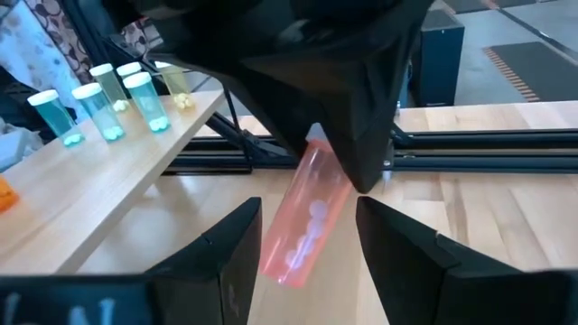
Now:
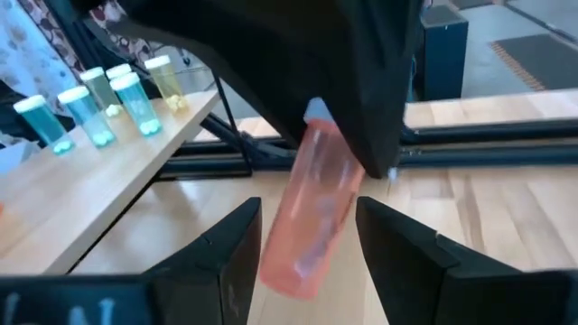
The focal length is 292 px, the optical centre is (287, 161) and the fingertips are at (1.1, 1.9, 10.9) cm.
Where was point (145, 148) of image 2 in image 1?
[154, 145]
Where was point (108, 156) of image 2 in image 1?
[118, 151]
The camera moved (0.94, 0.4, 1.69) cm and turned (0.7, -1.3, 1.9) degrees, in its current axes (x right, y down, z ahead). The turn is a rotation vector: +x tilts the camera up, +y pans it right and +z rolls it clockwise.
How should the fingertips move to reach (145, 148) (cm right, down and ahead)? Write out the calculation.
In image 1: (154, 145)
Lens distortion: small
With the camera's turn undone = (154, 145) rotated by (-0.7, 1.3, -1.9) degrees = (162, 153)
Shift in x = 162 - 145 = 17 px
Pixels from centre = 162 - 287 = -125 px
Depth = (focal length * move right - pixels from centre * move ahead) / shift = (292 * 0.94 - (-125) * 1.69) / 17 = (274.48 - (-211.25)) / 17 = 485.73 / 17 = 28.6 cm
Right of the camera = (x - centre x) * depth / focal length = (145 - 287) * 28.6 / 292 = -13.9 cm
Down from the camera = (y - centre y) * depth / focal length = (148 - 161) * 28.6 / 292 = -1.3 cm
Offset = (right, down, depth) - fingertips = (-13.9, -1.3, 28.6) - (1.1, 1.9, 10.9) = (-15.0, -3.2, 17.7) cm
Between the fingers? no
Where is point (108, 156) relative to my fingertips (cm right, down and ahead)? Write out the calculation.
In image 1: (118, 151)
Lens distortion: small
With the camera's turn undone = (118, 151) rotated by (-0.7, 1.3, -1.9) degrees = (127, 160)
Shift in x = 127 - 108 = 19 px
Pixels from centre = 127 - 287 = -160 px
Depth = (focal length * move right - pixels from centre * move ahead) / shift = (292 * 0.94 - (-160) * 1.69) / 19 = (274.48 - (-270.4)) / 19 = 544.88 / 19 = 28.7 cm
Right of the camera: about -17.8 cm
Down from the camera: about -0.5 cm
Offset = (right, down, depth) - fingertips = (-17.8, -0.5, 28.7) - (1.1, 1.9, 10.9) = (-18.9, -2.4, 17.8) cm
Between the fingers? no
